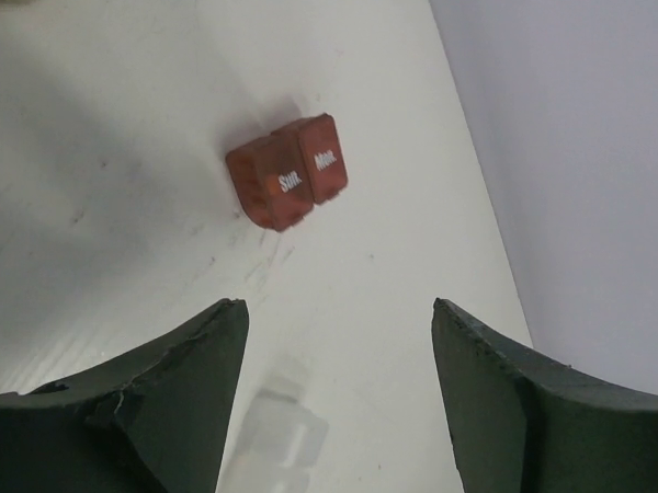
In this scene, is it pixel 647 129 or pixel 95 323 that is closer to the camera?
pixel 95 323

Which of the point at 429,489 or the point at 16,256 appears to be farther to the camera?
the point at 429,489

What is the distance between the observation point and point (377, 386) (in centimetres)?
32.0

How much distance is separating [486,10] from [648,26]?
0.110m

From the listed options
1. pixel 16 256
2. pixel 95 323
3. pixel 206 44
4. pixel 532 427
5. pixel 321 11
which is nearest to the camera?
pixel 532 427

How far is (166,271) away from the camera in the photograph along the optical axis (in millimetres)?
176

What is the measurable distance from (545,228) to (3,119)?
51.3 centimetres

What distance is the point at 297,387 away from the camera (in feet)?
0.813

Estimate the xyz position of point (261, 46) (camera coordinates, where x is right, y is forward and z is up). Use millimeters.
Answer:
(-31, 202, 93)

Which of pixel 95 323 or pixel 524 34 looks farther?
pixel 524 34

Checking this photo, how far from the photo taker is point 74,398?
0.203 feet

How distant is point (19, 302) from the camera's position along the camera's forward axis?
0.451 ft

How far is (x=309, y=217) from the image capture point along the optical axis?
240 millimetres

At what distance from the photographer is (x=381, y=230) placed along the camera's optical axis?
299 millimetres

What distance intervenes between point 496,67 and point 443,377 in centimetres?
32.6

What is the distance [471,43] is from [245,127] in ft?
0.828

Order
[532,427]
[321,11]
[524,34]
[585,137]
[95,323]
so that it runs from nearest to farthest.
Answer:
[532,427] → [95,323] → [321,11] → [524,34] → [585,137]

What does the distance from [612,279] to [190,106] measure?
544 millimetres

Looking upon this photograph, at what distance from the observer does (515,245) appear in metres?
0.550

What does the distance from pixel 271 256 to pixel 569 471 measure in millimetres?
177

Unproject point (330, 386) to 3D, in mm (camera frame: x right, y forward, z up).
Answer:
(1, 273, -89)

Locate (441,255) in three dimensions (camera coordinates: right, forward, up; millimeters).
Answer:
(100, 382, -8)

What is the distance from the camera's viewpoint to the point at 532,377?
78mm
